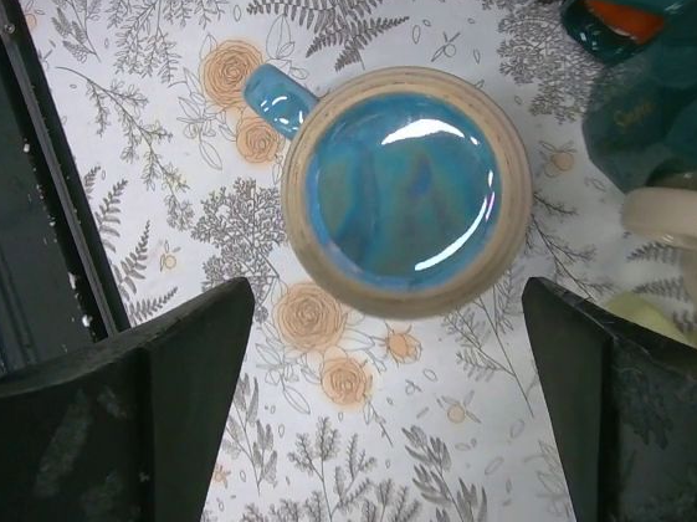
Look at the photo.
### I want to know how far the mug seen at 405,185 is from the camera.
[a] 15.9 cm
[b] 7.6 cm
a

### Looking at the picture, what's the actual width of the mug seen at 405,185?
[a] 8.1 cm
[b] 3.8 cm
a

